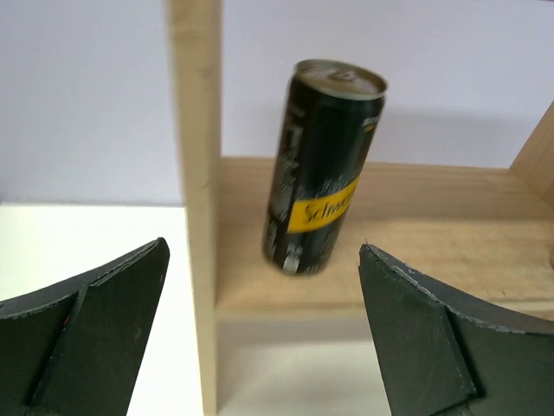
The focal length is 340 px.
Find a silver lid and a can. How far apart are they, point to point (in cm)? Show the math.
Silver lid: at (341, 80), depth ≈ 18.2 cm
Can: at (335, 101), depth ≈ 17.2 cm
Gap in the image plane ≈ 1.6 cm
Depth gap = 18.2 - 17.2 = 1.0 cm
Straight-line distance = √(gap in the image plane² + depth gap²) = √(1.6² + 1.0²) = 1.9 cm
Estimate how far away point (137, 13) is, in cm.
42.6
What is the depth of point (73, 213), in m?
0.58
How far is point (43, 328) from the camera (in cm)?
7.1
